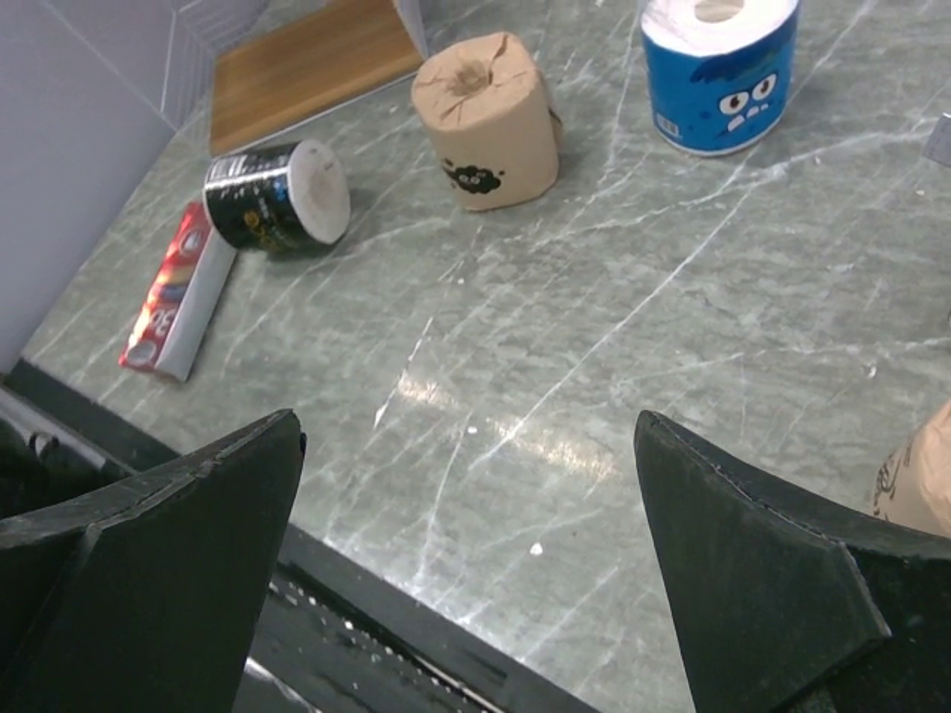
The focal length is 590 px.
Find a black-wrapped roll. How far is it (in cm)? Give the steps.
Position in the image: (275, 199)
Endpoints: (207, 211), (347, 187)
Apparent span = sqrt((347 - 207)**2 + (211 - 187)**2) = 142 px
True span ~ 13.4 cm
Distance = focal length * true span / apparent span = 590 * 13.4 / 142 = 55.7 cm
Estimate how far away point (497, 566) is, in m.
0.43
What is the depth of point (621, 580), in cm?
39.6
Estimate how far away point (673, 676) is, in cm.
36.5
